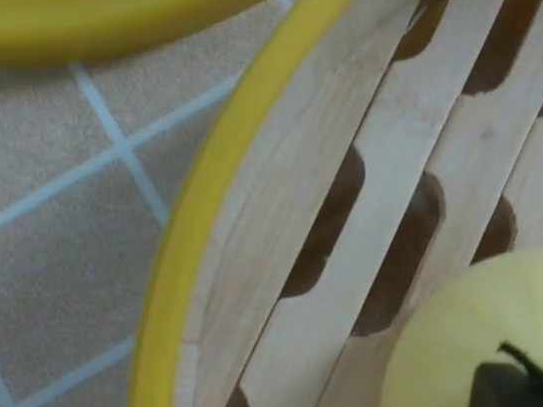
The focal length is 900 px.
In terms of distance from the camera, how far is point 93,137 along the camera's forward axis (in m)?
0.198

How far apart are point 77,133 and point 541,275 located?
0.109m

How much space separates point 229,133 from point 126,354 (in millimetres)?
75

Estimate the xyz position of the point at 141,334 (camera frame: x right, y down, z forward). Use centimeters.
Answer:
(-1.8, 1.9, 12.5)

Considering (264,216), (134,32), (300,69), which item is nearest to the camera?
(300,69)

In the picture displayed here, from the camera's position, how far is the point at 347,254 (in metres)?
0.162

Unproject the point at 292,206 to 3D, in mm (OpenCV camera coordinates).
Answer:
(4, 1, 161)

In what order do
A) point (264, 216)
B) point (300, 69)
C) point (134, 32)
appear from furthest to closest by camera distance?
point (134, 32) > point (264, 216) > point (300, 69)

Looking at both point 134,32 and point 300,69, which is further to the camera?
point 134,32

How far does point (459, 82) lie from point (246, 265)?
0.052 metres

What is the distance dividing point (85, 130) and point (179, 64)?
26mm

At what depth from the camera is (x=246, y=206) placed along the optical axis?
160 millimetres

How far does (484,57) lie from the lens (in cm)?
17.1

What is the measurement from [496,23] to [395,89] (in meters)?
0.024

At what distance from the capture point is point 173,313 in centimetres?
12.5

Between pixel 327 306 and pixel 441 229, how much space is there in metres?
0.025

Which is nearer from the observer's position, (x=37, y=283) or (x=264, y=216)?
(x=264, y=216)

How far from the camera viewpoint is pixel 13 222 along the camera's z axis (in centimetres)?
19.5

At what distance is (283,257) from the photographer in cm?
16.0

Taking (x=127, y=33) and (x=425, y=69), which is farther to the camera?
(x=127, y=33)

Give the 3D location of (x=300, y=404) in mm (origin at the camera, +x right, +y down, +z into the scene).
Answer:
(5, 35, 155)

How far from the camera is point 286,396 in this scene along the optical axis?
0.155 m

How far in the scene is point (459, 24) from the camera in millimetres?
170
